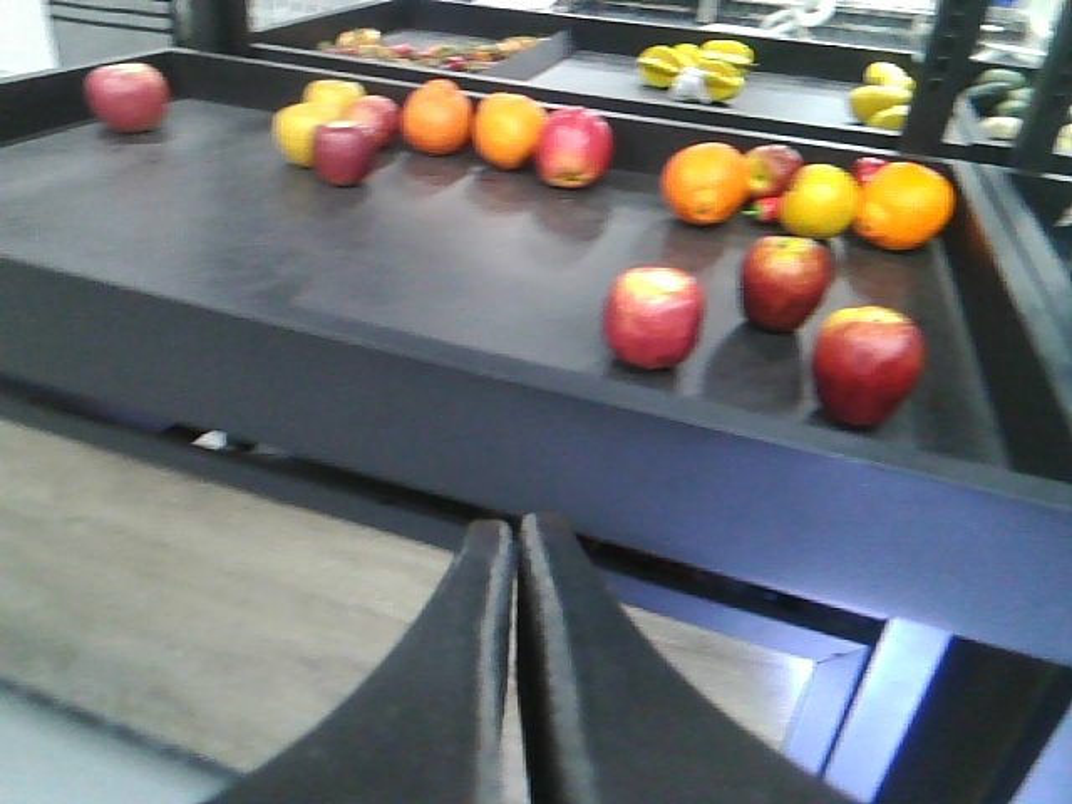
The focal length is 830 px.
1. If this were one lens of a stereo pair, which would show the larger disparity between left and right images: the dark apple or the yellow fruit at x=821, y=200?
the dark apple
2. If the dark apple tows the orange at x=910, y=201 behind it, which way is the pair heading in the image, right or left?
left
3. To move the yellow fruit at x=821, y=200 toward the middle of the image, do I slide it left or right?
left
4. Which direction should the yellow fruit at x=821, y=200 be nudged, left or right, to bring it sideways toward the dark apple in the picture?
left
5. If the camera moved only as far as the dark apple is away, would it still fall short of the yellow fruit at x=821, y=200?
yes
